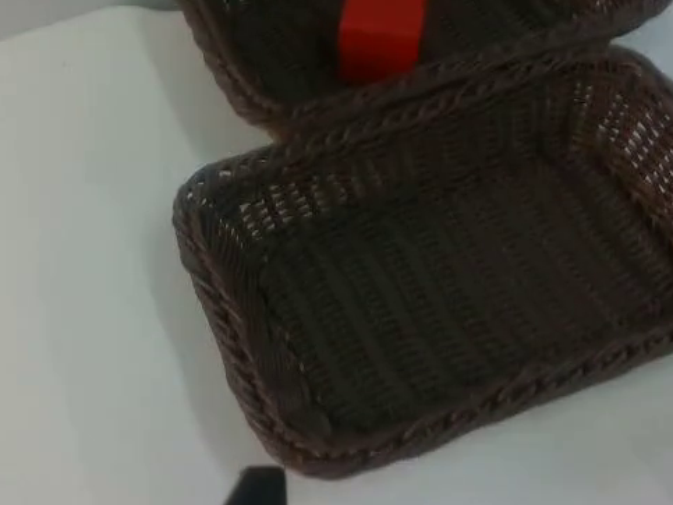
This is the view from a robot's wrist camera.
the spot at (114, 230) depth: 52.2 cm
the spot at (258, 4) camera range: 60.8 cm
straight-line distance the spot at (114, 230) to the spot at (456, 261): 20.8 cm
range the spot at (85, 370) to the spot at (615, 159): 33.6 cm
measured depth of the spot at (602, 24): 52.5 cm
